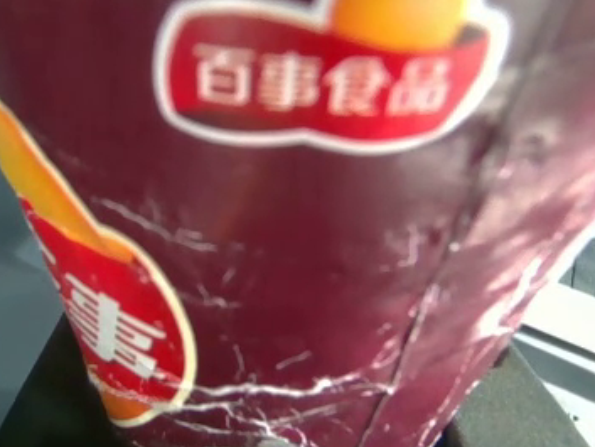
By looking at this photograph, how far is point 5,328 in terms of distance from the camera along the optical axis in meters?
0.191

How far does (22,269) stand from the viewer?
0.681 ft

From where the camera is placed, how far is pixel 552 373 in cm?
44.1

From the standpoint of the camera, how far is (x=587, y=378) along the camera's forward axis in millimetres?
440

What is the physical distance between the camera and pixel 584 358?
1.457 feet

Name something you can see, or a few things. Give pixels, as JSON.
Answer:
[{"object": "held can", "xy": [302, 169]}]
